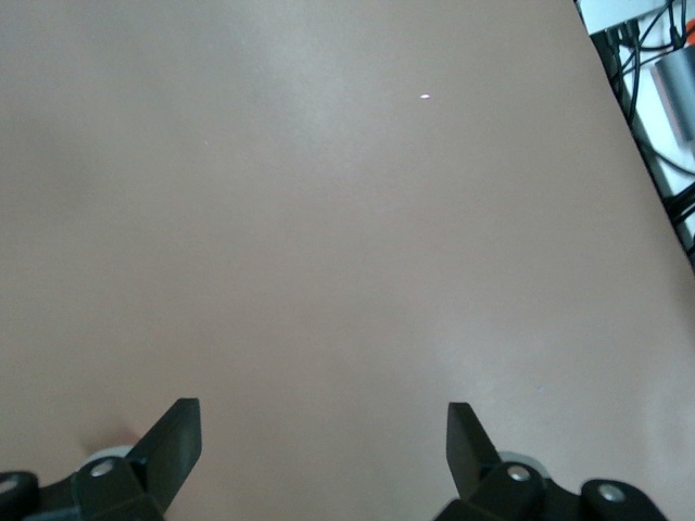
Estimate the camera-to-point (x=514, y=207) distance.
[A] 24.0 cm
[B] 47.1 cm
B

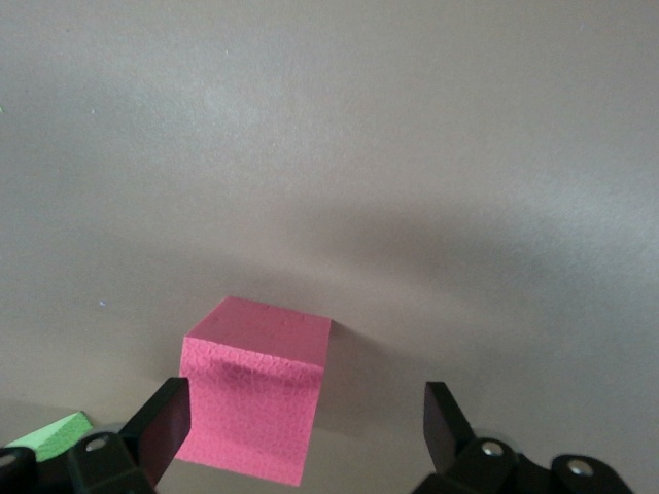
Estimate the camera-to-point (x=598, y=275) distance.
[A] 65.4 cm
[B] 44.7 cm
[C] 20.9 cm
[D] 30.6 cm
C

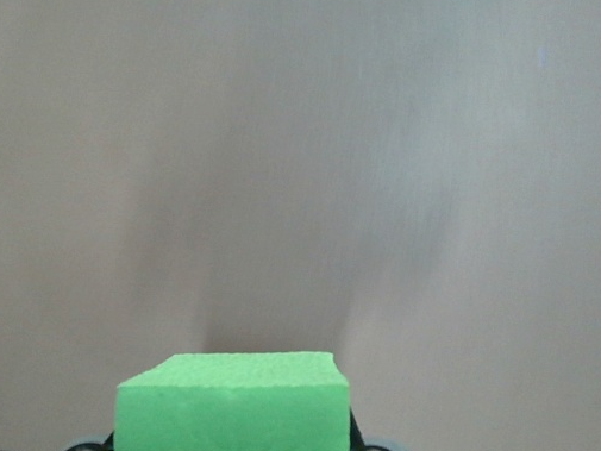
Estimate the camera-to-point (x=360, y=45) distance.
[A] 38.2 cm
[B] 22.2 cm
B

